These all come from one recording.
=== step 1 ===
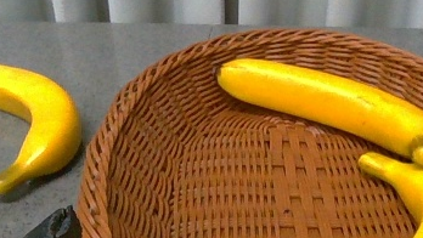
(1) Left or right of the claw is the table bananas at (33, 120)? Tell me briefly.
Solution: Left, no doubt.
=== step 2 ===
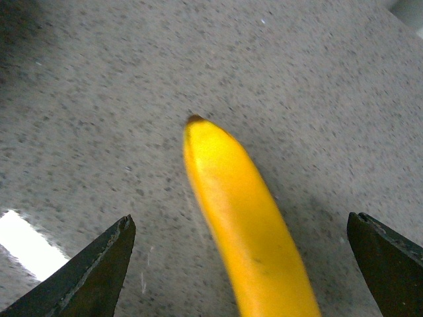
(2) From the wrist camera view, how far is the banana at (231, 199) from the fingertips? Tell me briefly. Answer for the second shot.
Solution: Estimated at 0.6 in.
